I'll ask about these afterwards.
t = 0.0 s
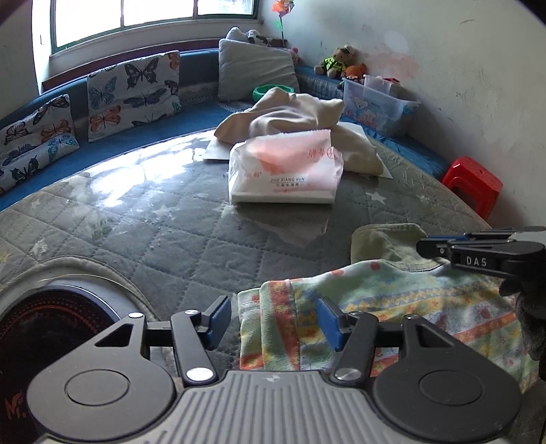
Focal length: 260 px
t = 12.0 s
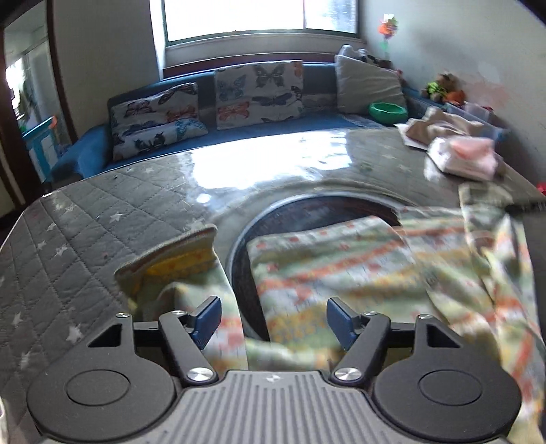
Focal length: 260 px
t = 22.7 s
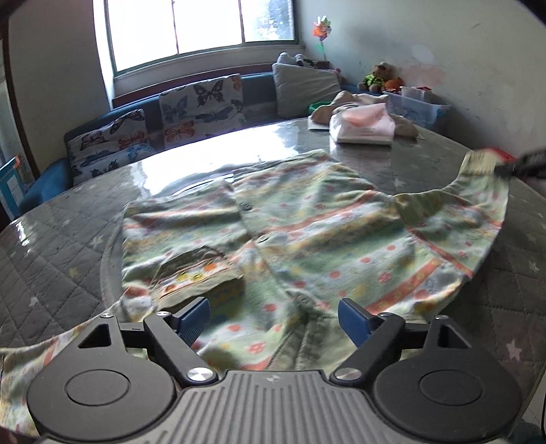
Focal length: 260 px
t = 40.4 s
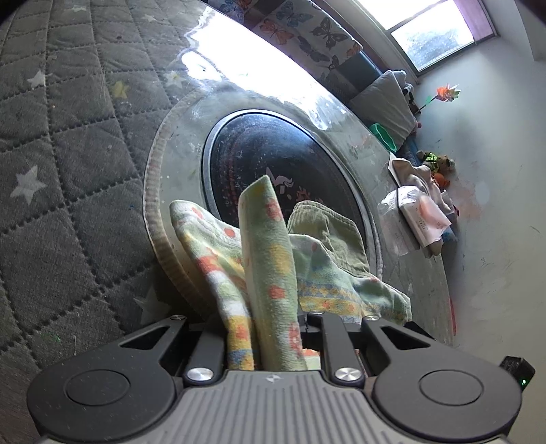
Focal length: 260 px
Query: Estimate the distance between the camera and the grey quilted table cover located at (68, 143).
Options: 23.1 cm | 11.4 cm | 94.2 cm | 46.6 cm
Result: 11.4 cm
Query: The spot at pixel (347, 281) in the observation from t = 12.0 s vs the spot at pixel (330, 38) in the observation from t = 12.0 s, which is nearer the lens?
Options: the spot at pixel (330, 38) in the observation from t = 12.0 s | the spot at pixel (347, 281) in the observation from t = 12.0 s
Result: the spot at pixel (347, 281) in the observation from t = 12.0 s
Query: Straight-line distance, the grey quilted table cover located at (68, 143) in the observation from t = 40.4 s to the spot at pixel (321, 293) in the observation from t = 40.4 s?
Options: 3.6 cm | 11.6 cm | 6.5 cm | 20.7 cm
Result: 20.7 cm
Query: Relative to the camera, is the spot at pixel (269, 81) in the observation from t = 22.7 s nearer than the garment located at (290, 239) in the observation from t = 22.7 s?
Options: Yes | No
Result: No
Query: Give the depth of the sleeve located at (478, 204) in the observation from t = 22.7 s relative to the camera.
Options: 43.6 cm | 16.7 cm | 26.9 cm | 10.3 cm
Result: 26.9 cm
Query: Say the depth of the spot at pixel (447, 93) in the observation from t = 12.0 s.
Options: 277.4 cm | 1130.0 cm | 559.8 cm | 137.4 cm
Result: 137.4 cm
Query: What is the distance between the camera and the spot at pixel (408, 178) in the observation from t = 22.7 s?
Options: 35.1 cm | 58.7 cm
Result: 35.1 cm
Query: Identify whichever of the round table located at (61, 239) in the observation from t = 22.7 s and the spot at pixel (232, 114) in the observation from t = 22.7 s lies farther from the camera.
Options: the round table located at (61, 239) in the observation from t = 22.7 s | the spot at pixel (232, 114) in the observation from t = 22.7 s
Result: the spot at pixel (232, 114) in the observation from t = 22.7 s
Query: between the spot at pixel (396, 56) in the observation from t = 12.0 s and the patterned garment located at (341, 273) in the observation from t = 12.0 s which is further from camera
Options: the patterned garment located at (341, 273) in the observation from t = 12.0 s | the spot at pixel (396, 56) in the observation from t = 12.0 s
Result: the spot at pixel (396, 56) in the observation from t = 12.0 s
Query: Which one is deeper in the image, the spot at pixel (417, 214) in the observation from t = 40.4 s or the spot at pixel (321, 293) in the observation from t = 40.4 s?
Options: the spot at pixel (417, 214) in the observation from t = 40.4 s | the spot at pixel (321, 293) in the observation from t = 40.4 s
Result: the spot at pixel (417, 214) in the observation from t = 40.4 s
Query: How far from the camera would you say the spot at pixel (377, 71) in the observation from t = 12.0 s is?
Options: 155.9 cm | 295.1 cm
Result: 155.9 cm
